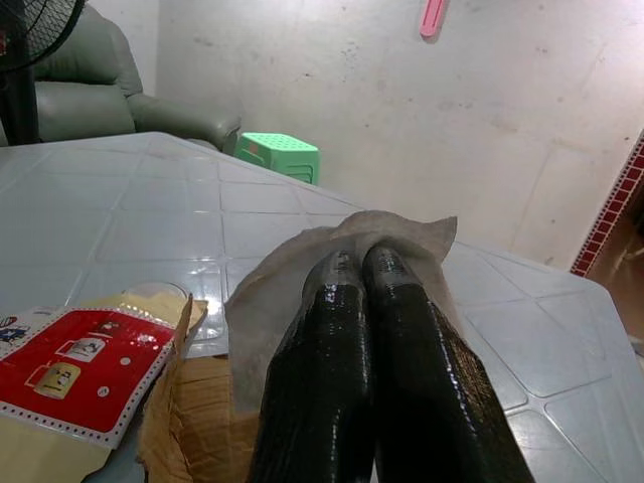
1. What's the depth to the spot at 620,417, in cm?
30.1 cm.
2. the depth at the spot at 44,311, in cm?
26.0 cm.
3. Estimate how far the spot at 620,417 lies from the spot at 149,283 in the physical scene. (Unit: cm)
37.1 cm.
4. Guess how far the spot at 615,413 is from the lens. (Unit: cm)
30.3 cm.
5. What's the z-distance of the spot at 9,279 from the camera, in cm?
29.2 cm.
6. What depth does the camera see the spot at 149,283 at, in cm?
32.5 cm.
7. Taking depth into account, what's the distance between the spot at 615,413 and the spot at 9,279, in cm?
45.3 cm.
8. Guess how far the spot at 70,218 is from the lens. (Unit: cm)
39.6 cm.
